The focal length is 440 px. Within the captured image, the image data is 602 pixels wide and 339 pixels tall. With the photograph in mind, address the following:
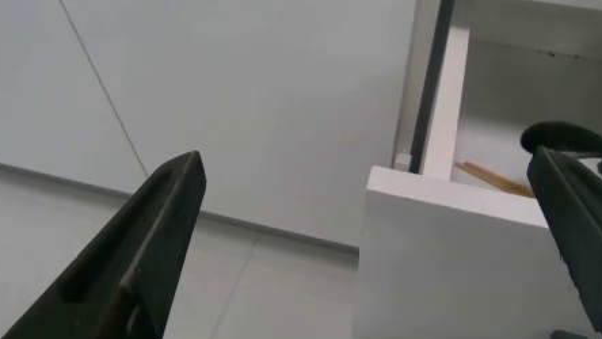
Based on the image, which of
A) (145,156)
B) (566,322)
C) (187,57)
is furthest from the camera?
(145,156)

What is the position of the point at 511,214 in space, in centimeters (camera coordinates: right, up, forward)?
(10.5, -2.3, 20.9)

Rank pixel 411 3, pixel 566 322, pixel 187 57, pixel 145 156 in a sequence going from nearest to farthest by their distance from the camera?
pixel 566 322 < pixel 411 3 < pixel 187 57 < pixel 145 156

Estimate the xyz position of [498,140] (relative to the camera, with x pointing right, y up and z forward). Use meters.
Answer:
(0.213, 0.032, 0.459)

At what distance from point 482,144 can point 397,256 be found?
251 millimetres

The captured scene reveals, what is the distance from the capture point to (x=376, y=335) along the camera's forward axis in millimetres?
354

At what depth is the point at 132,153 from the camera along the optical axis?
609mm

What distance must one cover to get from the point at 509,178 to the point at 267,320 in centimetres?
43.1

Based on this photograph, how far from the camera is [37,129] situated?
25.20 inches

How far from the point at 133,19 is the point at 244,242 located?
0.432 m

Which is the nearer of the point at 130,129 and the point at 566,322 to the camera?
the point at 566,322

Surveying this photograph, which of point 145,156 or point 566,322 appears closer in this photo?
point 566,322

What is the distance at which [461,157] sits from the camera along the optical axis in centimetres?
44.5

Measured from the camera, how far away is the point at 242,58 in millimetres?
435

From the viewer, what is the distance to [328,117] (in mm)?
453

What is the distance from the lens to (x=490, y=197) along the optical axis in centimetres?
21.6

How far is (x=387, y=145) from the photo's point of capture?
45.9cm

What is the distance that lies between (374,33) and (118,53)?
0.279 meters

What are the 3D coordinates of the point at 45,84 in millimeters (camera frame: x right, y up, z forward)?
(-314, 104, 561)

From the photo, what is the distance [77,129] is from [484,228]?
559 mm

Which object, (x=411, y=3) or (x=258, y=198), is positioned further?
(x=258, y=198)

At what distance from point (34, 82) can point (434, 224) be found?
53.9 centimetres

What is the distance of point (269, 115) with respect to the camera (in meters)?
0.477
